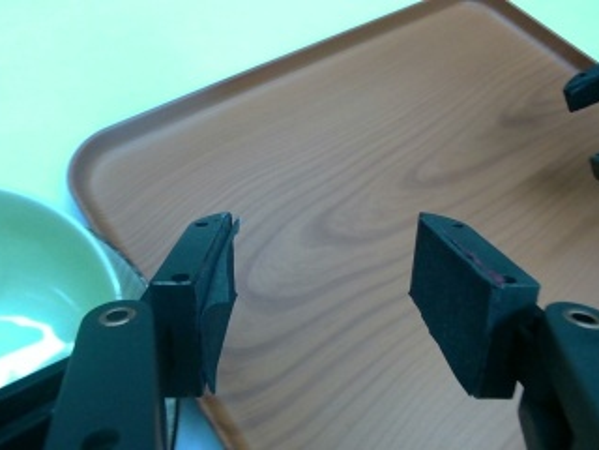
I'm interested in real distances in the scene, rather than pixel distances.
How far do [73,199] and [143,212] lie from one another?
3.8cm

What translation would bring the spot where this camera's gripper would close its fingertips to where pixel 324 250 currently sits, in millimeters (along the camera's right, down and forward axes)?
(8, 6, 107)

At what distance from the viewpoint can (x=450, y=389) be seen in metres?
0.195

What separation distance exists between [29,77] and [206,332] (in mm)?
255

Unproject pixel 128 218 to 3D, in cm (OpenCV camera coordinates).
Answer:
(-9.1, -0.3, 21.1)

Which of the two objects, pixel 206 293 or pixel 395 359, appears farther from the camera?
pixel 395 359

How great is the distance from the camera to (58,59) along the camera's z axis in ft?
0.855

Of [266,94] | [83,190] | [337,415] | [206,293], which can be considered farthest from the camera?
[266,94]

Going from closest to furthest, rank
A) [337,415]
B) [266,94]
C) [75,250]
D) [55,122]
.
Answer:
1. [75,250]
2. [337,415]
3. [55,122]
4. [266,94]

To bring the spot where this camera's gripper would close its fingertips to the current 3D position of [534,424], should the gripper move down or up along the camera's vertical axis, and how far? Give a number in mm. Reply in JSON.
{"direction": "down", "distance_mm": 25}

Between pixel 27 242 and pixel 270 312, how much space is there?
10.8 centimetres

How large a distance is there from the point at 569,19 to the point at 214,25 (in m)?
0.318

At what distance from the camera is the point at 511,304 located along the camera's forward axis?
73 millimetres

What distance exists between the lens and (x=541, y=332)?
0.227ft

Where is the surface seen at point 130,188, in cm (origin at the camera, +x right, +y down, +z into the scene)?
(-9.3, -2.0, 22.0)

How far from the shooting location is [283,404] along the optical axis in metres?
0.180

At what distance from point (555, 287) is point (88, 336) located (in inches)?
9.69

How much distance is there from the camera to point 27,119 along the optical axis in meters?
0.234

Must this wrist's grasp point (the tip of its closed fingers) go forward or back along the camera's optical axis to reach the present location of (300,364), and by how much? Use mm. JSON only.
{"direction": "forward", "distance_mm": 76}

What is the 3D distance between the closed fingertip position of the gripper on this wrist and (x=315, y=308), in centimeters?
9.6

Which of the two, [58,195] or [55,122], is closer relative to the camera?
[58,195]

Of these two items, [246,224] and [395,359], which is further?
[246,224]

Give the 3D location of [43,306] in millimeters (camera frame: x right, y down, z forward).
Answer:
(-114, 36, 177)

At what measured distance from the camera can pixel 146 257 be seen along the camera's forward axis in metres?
0.203

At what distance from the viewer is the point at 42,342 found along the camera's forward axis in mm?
174

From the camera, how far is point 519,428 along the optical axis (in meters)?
0.192

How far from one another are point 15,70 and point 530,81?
36.8 centimetres
